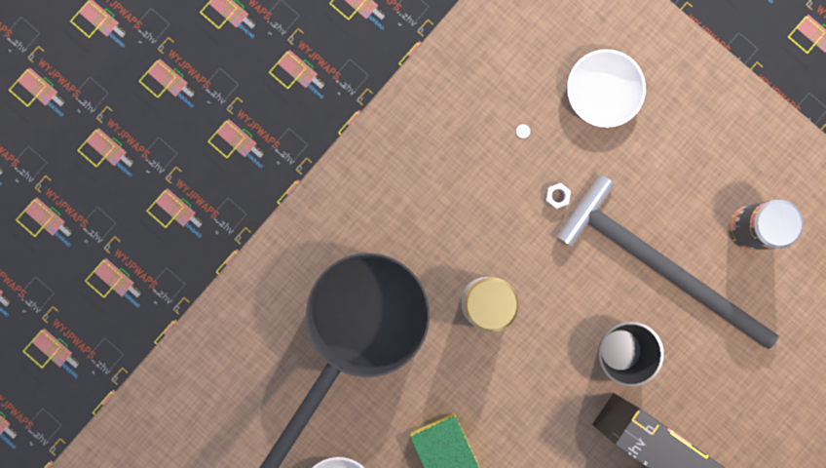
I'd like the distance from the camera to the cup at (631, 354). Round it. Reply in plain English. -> From the lens, the cup at (631, 354) is about 5 feet away.
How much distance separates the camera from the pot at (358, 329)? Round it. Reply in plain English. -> The picture puts the pot at (358, 329) at a depth of 5 feet.
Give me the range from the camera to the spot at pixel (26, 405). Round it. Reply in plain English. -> The estimated depth of the spot at pixel (26, 405) from the camera is 7 feet.
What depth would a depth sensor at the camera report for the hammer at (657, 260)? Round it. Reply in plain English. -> Along the camera's viewing axis, the hammer at (657, 260) is 5 feet out.
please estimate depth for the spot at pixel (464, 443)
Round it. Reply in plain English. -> The distance from the camera to the spot at pixel (464, 443) is 5 feet.
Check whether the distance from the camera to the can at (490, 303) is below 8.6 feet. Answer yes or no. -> yes
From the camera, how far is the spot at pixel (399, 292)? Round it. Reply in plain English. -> The estimated depth of the spot at pixel (399, 292) from the camera is 5 feet.
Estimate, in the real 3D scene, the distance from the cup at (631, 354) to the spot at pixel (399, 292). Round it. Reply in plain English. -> The estimated distance from the spot at pixel (399, 292) to the cup at (631, 354) is 1 foot.
